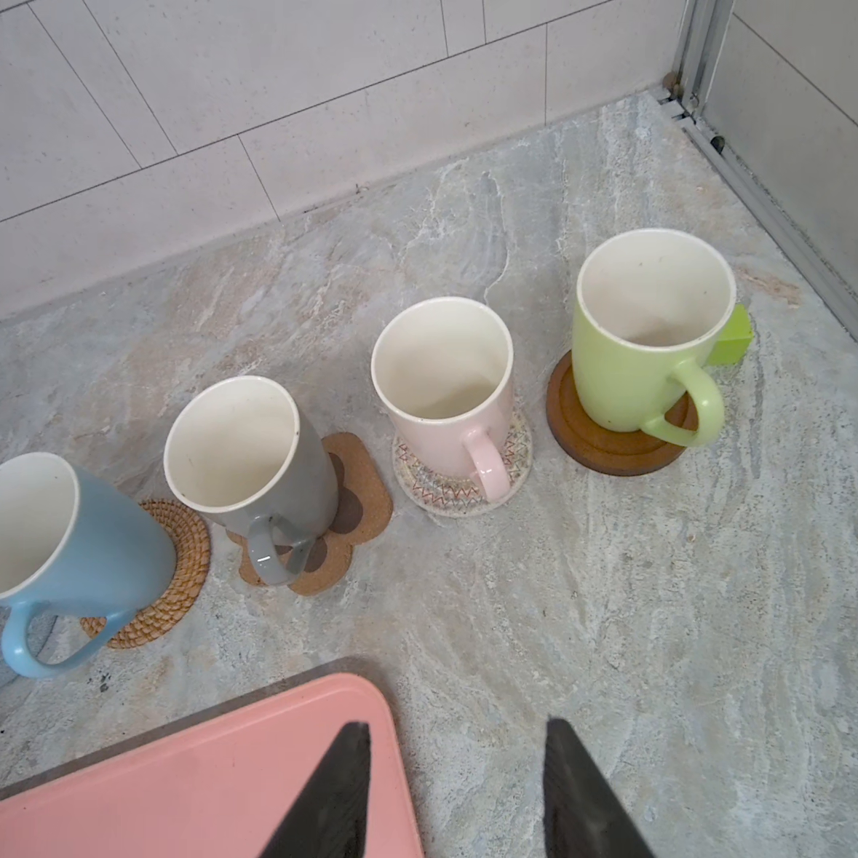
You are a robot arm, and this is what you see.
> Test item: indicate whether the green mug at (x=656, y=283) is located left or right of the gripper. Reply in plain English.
Right for the green mug at (x=656, y=283).
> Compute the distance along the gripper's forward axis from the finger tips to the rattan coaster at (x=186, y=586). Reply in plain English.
Roughly 22.3 cm ahead of the tips.
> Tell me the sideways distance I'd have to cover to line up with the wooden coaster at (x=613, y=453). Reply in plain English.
11.3 cm to the right, approximately.
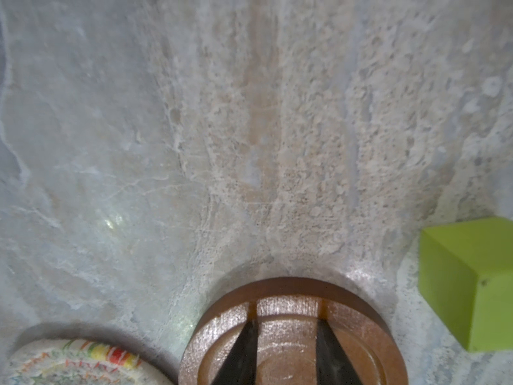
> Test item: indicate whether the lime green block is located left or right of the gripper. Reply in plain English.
Right for the lime green block.
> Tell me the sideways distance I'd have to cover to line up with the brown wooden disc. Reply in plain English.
0.1 cm to the right, approximately.
